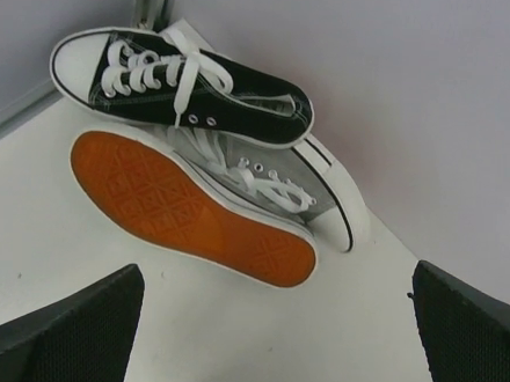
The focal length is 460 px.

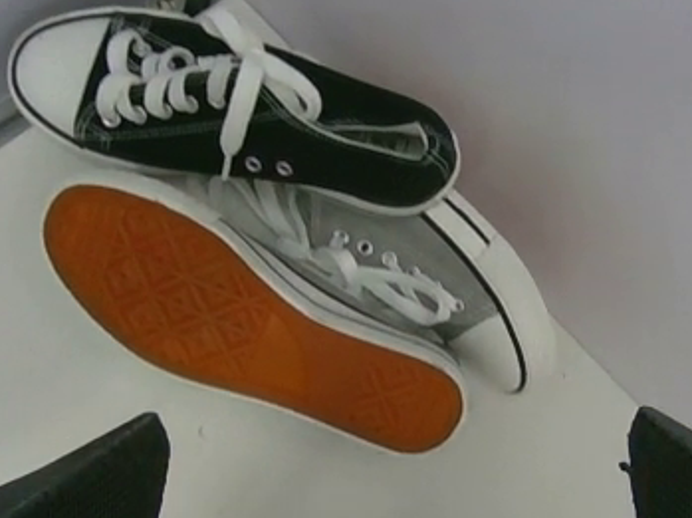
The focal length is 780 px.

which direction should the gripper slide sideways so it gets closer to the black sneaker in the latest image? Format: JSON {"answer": "left"}
